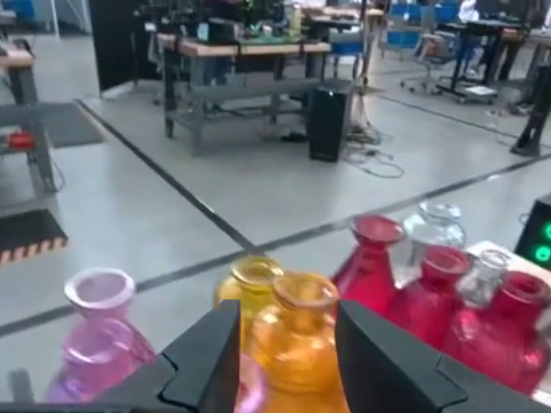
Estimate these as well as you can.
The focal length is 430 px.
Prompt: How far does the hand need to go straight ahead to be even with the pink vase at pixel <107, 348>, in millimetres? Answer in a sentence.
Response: The approach-axis offset between the TCP and the pink vase at pixel <107, 348> is 66 mm.

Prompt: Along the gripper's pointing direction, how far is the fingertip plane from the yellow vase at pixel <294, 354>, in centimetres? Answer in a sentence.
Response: The yellow vase at pixel <294, 354> lies ahead of the gripper tips, along the gripper axis, by 10.5 cm.

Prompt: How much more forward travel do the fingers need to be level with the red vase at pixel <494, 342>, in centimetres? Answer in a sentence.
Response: Ignoring sideways offset, the red vase at pixel <494, 342> is ahead of the fingertips along the gripper's pointing direction by 12.5 cm.

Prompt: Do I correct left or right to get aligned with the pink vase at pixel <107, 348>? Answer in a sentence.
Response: In the photo, the pink vase at pixel <107, 348> is found to the left of the gripper.

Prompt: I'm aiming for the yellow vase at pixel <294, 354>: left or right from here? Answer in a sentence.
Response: Aligning the TCP with the yellow vase at pixel <294, 354> requires a shift to the right.

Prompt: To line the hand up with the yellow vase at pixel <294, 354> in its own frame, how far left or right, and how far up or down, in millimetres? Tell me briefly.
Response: Shift 12 mm right and 82 mm down.

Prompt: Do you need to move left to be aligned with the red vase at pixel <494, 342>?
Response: nope

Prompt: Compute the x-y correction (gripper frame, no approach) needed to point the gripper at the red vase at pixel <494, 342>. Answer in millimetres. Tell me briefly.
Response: Move the gripper 132 mm right and 87 mm down.

